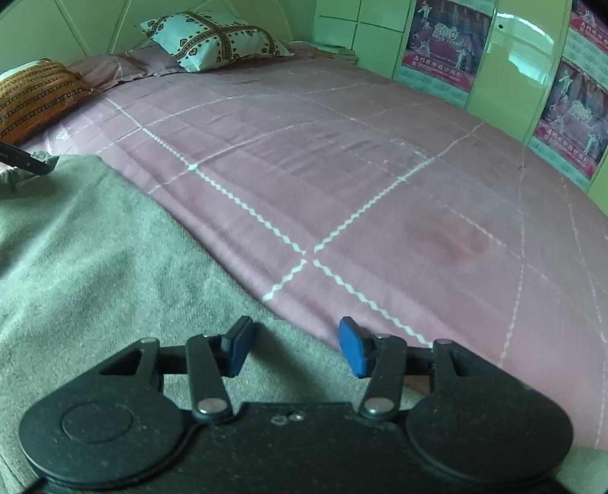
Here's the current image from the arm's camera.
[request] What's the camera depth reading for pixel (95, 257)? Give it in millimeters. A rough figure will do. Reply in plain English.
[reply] Approximately 180mm.
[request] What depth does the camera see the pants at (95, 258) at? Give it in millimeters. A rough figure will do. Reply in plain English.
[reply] That's 179mm.
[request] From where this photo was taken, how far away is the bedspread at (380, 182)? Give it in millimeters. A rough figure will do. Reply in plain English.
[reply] Close to 301mm.
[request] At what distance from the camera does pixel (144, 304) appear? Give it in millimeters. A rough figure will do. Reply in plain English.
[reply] Approximately 167mm.
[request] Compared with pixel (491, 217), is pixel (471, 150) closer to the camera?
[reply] No.
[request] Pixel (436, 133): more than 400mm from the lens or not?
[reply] Yes.
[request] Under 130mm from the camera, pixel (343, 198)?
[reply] No.
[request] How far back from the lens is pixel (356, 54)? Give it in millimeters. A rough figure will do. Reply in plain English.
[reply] Somewhere near 1237mm.
